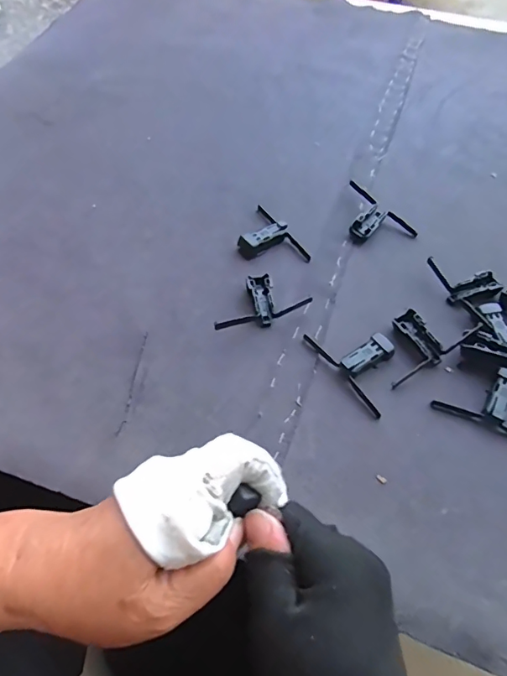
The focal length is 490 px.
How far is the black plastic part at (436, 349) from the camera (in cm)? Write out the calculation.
Edge pixels: (391, 387), (482, 325)
Actual size: about 8.7 cm
Size in the image = sqrt((482 - 391)^2 + (387 - 325)^2) = 110 px
Distance = focal length * actual size / size in the image = 490 * 8.7 / 110 = 38.8 cm
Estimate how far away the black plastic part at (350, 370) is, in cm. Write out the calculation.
Edge pixels: (303, 334), (380, 418)
Actual size: about 8.8 cm
Size in the image = sqrt((380 - 303)^2 + (418 - 334)^2) = 114 px
Distance = focal length * actual size / size in the image = 490 * 8.8 / 114 = 37.8 cm
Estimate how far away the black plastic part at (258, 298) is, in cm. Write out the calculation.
Edge pixels: (214, 328), (312, 298)
Actual size: about 8.6 cm
Size in the image = sqrt((312 - 214)^2 + (328 - 298)^2) = 102 px
Distance = focal length * actual size / size in the image = 490 * 8.6 / 102 = 41.3 cm
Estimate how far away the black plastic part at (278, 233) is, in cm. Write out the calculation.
Edge pixels: (238, 251), (307, 251)
Actual size: about 6.4 cm
Size in the image = 307 - 238 = 69 px
Distance = focal length * actual size / size in the image = 490 * 6.4 / 69 = 45.4 cm
